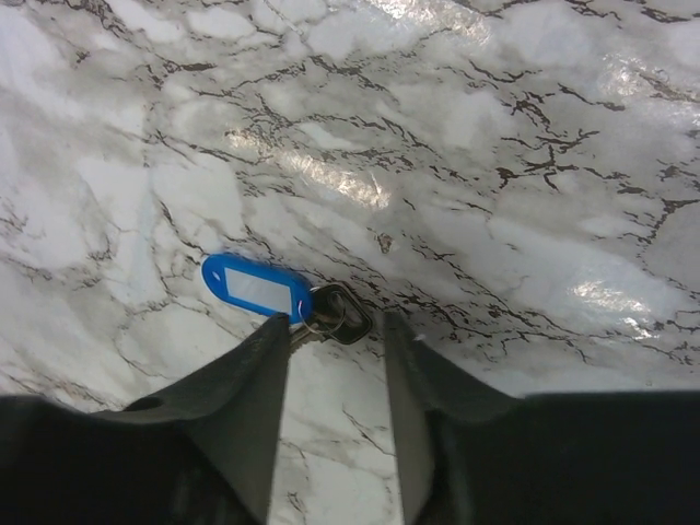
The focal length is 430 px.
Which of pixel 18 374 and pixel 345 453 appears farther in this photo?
pixel 18 374

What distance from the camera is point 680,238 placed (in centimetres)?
11.1

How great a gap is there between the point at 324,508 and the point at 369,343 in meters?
0.104

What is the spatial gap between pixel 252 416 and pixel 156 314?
13.0cm

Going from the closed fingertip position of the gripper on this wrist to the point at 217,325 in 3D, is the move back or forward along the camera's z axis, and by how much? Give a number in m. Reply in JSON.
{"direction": "forward", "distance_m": 0.037}

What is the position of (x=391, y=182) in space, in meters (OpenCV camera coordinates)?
(0.012, -0.026, 0.133)

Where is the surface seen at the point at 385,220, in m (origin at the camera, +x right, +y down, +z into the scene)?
(0.011, -0.014, 0.139)

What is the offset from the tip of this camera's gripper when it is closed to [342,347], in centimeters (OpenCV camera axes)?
(0.2, 1.2, 1.7)

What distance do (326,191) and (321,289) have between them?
0.120 feet

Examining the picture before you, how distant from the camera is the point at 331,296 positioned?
15.7 cm

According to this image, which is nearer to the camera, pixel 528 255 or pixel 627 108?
pixel 627 108

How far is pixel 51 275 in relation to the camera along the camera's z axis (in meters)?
0.217

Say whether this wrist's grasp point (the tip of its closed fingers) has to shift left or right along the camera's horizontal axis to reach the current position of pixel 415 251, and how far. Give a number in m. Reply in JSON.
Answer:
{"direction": "right", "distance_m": 0.026}

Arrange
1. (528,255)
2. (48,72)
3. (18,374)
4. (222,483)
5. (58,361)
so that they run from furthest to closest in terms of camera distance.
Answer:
(18,374), (58,361), (48,72), (528,255), (222,483)

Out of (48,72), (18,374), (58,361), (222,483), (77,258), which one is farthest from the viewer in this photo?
(18,374)

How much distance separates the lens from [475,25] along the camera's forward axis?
0.358 ft

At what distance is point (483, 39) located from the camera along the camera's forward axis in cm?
11.0

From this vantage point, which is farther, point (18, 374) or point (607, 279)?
point (18, 374)

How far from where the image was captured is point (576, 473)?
0.030m

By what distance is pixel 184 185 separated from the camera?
0.163 m

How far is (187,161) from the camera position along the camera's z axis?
6.25 inches

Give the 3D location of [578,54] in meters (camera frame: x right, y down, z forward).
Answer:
(0.055, -0.051, 0.104)

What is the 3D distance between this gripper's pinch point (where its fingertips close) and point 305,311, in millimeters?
17

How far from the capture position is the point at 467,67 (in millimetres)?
114

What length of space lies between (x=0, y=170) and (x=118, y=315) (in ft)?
0.284

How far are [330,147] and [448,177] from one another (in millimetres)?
38

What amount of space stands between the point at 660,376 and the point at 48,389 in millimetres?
317
